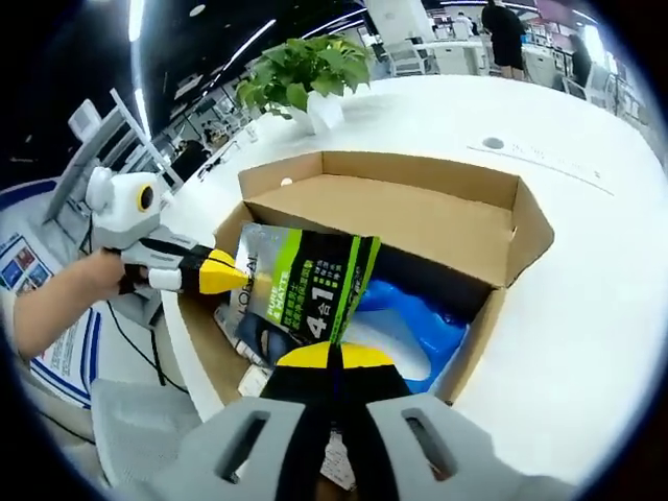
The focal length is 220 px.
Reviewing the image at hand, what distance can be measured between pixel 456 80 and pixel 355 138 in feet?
1.687

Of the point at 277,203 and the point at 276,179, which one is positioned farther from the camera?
the point at 276,179

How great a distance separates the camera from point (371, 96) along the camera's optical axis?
2.145ft

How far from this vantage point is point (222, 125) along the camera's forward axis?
533.0cm

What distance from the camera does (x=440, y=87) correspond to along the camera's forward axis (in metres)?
0.511

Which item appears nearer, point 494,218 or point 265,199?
point 494,218

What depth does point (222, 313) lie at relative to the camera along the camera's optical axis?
0.244 meters

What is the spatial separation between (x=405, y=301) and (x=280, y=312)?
93 millimetres

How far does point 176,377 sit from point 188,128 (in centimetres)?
659.5

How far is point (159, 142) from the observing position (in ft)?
14.286

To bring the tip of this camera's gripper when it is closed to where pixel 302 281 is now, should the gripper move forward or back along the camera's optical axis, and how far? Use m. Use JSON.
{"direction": "forward", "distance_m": 0.026}

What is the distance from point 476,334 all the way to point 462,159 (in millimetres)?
290

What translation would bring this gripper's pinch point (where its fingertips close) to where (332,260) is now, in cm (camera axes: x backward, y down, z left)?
(-1.5, -4.6, 1.3)

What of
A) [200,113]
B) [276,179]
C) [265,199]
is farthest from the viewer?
[200,113]

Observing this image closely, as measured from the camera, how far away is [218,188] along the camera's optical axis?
2.235 feet

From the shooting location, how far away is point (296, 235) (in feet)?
0.551

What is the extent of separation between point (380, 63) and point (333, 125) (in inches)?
171.48

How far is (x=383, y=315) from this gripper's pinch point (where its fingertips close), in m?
0.027

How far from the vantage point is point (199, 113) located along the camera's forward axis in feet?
15.568

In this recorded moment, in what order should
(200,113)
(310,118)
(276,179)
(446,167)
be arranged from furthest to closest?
(200,113)
(310,118)
(276,179)
(446,167)

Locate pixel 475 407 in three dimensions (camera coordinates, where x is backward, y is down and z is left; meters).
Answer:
(-0.111, 0.127, -0.111)

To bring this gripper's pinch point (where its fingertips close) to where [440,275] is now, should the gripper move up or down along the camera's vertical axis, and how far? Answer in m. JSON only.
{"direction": "up", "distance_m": 0.039}

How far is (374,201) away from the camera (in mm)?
209

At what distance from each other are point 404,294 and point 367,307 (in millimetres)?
27

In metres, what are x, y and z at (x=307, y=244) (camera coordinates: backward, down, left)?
(-0.159, -0.001, 0.020)

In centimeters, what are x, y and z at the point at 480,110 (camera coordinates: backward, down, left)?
(-34.9, -31.4, -33.6)
